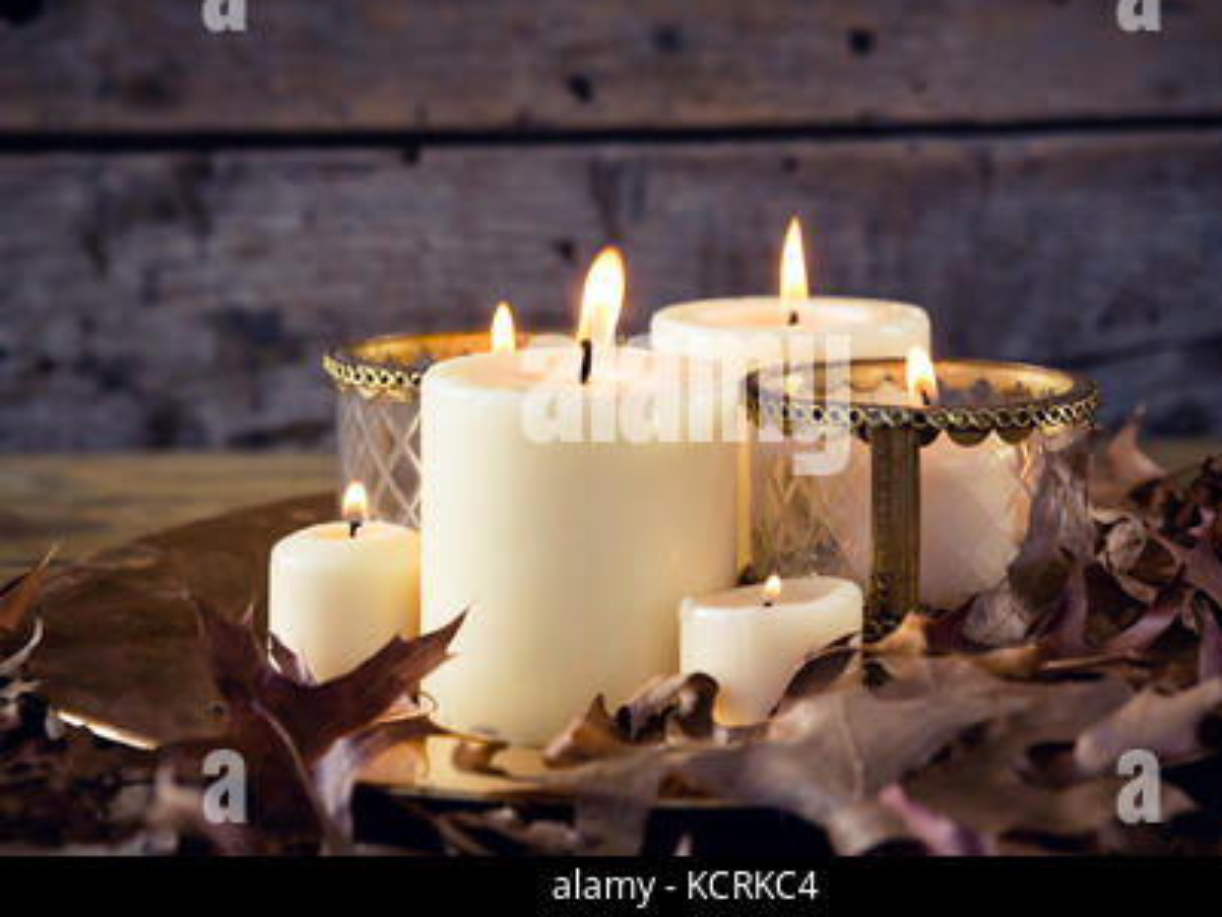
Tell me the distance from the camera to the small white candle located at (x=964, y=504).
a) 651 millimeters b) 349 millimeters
a) 651 millimeters
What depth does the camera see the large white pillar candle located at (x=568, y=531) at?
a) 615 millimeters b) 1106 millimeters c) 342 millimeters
a) 615 millimeters
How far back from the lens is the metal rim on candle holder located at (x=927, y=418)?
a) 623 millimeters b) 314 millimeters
a) 623 millimeters
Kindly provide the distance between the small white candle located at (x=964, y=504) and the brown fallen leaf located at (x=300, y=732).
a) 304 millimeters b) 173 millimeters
b) 173 millimeters
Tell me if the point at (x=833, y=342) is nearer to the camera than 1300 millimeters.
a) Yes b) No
a) Yes
